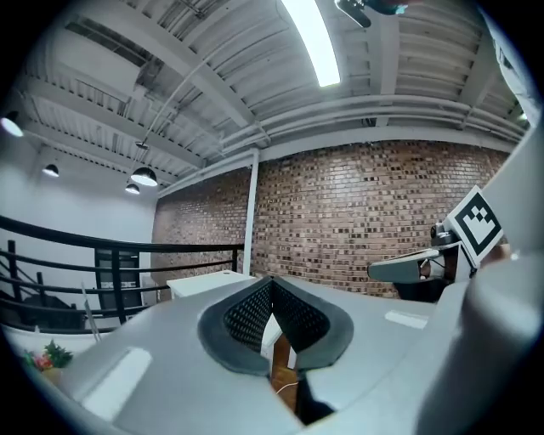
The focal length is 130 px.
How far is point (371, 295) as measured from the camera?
1081mm

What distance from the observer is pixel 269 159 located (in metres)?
2.036

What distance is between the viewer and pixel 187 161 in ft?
8.384

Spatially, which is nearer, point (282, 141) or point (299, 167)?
point (299, 167)

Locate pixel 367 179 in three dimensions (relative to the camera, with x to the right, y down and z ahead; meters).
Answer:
(1.153, -0.440, 1.316)

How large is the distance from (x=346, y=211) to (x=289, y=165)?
41.19 inches

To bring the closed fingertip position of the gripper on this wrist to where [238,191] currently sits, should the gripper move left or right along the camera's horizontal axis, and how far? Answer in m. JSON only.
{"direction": "left", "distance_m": 0.612}

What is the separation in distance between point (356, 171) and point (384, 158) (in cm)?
43.0

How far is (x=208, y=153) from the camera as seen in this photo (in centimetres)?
275.1

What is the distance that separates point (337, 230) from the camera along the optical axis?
4.581 feet

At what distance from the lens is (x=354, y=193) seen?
136.8 centimetres

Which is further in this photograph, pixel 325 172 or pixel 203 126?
pixel 203 126

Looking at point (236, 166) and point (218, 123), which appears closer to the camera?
point (218, 123)

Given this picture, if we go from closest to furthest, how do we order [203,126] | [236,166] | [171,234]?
[203,126] → [236,166] → [171,234]

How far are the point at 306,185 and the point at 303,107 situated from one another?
38.74 inches

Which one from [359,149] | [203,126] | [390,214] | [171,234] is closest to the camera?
[390,214]

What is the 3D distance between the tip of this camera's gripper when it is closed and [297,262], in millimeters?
1564

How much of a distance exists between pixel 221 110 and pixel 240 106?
413mm

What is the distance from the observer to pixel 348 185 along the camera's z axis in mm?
1415

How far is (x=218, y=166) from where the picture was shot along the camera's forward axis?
104.50 inches

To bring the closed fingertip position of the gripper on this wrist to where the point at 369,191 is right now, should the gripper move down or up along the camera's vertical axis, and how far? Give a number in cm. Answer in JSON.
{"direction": "up", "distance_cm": 34.1}

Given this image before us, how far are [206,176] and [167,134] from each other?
1.292 metres

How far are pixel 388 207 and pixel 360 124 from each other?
1.559 m

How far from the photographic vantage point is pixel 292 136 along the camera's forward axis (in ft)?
6.785

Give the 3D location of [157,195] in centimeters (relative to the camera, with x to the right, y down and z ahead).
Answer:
(-467.6, -82.4, 419.6)

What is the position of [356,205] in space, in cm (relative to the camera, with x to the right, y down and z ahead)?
(98.3, -12.6, 134.1)

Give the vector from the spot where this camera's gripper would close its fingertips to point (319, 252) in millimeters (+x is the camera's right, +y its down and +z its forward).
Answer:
(551, 386, 1339)
